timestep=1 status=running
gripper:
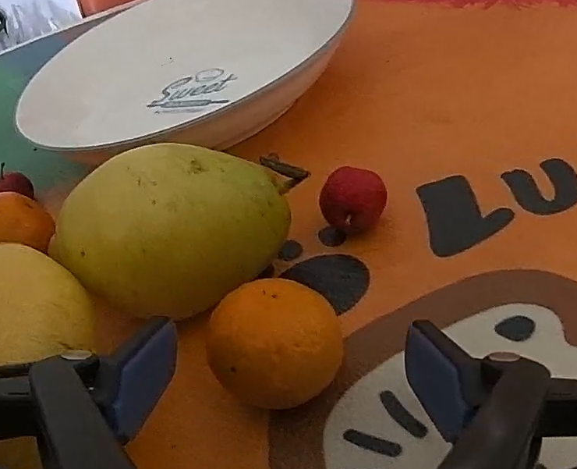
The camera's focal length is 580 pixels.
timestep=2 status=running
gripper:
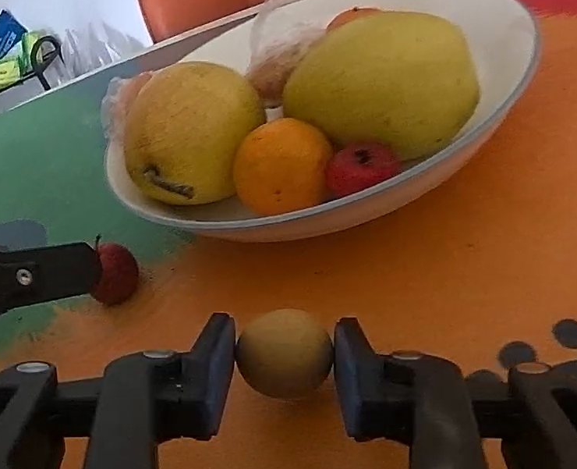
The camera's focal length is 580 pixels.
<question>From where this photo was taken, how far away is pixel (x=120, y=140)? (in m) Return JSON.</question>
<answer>{"estimate_m": 0.266}</answer>
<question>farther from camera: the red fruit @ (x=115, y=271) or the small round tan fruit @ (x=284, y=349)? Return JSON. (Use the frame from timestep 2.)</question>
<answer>{"estimate": "red fruit"}</answer>
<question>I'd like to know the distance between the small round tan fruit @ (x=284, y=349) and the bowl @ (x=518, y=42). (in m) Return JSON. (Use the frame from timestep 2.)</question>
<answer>{"estimate_m": 0.169}</answer>
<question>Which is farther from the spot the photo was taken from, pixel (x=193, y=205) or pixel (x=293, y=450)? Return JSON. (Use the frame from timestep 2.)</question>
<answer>{"estimate": "pixel (x=193, y=205)"}</answer>
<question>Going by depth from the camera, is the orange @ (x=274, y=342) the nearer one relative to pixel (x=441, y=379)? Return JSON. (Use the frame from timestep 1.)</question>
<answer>{"estimate": false}</answer>
